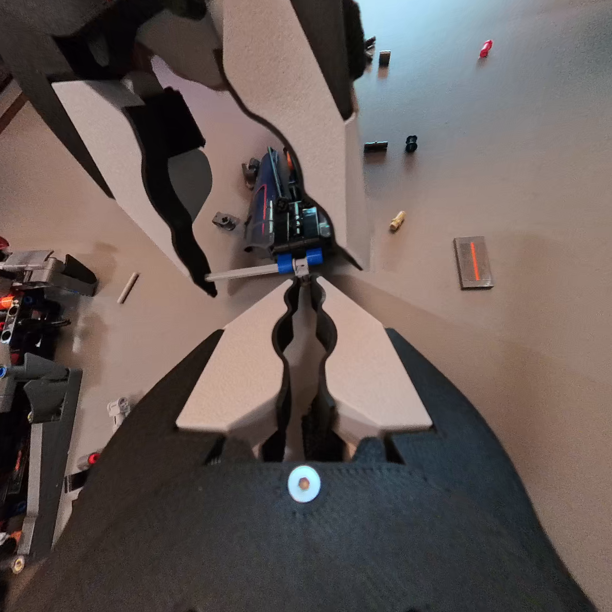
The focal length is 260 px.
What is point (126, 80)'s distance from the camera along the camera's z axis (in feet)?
0.31

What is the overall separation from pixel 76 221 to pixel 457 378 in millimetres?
301

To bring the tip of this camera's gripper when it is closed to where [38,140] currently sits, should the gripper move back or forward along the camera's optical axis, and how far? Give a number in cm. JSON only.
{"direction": "forward", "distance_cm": 10.0}

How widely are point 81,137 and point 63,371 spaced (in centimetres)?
14.0

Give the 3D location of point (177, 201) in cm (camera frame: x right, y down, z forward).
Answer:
(-6.1, -4.9, 12.2)

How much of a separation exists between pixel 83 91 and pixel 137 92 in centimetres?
1.8

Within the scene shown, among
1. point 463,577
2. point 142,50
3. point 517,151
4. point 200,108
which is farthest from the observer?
point 200,108

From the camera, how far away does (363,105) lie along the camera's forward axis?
0.648ft

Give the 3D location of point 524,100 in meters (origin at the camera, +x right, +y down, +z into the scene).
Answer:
(0.149, -0.140, 0.175)

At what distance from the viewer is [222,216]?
0.18 metres

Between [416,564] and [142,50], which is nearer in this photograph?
[416,564]

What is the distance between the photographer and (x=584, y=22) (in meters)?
0.18

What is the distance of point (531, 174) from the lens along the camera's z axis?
16.0 cm

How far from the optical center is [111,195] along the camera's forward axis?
0.11m

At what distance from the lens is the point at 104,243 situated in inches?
7.93

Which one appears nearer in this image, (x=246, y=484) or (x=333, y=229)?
(x=246, y=484)

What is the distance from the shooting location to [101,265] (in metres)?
0.20

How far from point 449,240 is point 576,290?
0.07 metres

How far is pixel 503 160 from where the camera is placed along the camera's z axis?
16.5 cm

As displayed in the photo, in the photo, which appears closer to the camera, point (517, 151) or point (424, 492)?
point (424, 492)

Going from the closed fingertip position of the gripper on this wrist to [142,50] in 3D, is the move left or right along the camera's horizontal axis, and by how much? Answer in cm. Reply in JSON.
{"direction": "left", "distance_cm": 6.1}

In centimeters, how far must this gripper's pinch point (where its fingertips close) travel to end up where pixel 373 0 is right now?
27.5

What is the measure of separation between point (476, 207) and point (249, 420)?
178 mm

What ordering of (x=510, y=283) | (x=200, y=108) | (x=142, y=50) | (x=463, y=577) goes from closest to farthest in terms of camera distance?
(x=463, y=577)
(x=142, y=50)
(x=510, y=283)
(x=200, y=108)

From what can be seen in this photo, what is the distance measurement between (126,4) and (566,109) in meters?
0.24

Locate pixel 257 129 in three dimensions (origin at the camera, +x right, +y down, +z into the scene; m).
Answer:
(-0.040, -0.143, 0.209)

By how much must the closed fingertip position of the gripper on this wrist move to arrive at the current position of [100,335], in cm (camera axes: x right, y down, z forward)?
(-14.3, 3.6, 2.7)
